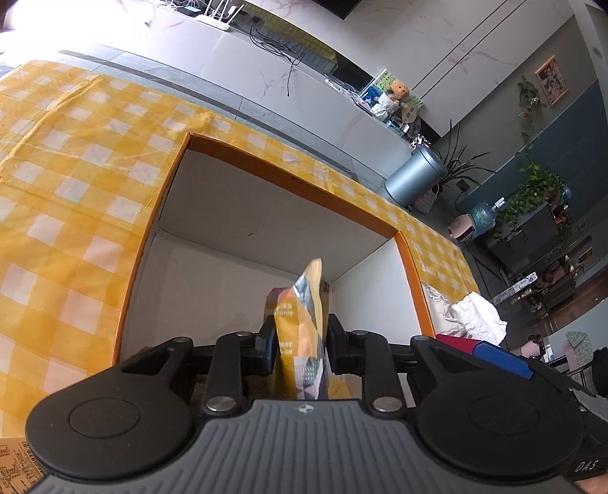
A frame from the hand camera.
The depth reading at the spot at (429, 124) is 1.8 m.
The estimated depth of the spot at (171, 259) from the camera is 0.2 m.
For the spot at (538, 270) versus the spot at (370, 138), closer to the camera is the spot at (370, 138).
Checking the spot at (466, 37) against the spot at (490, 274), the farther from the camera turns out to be the spot at (490, 274).
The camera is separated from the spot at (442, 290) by 0.5 m.
